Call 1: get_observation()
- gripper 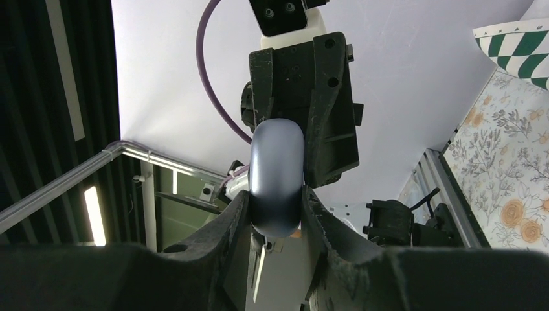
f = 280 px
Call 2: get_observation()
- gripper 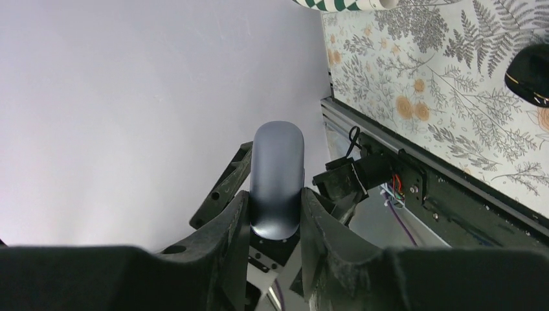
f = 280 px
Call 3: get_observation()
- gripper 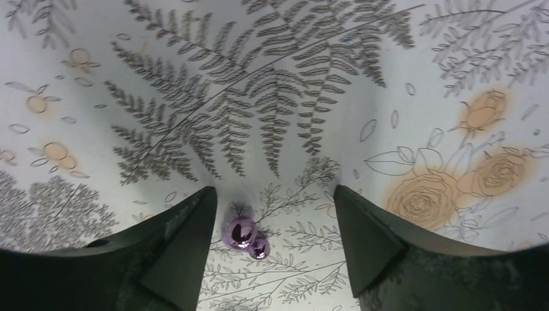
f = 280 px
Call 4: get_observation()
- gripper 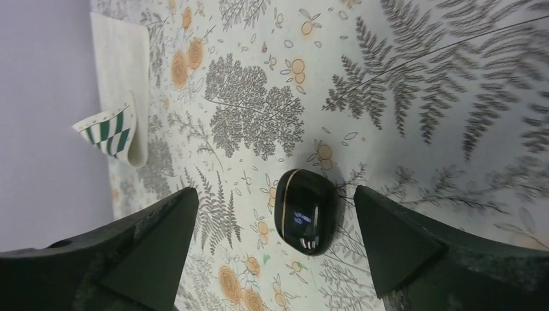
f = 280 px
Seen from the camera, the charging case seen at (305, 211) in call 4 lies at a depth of 167 mm.
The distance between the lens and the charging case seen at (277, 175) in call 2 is 136 mm.
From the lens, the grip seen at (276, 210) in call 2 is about 136 mm away.
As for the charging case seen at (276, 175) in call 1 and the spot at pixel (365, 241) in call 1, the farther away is the charging case seen at (276, 175) in call 1.
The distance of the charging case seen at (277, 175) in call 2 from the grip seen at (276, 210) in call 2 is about 17 mm.
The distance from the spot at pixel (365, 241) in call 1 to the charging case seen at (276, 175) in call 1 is 64 mm.
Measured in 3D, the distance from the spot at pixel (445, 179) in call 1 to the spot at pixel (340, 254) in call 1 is 616 mm.
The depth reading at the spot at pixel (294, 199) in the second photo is 139 mm.
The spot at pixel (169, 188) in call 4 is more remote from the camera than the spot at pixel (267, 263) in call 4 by 134 mm.
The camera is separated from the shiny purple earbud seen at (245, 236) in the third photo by 157 mm.
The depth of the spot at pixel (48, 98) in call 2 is 605 mm.
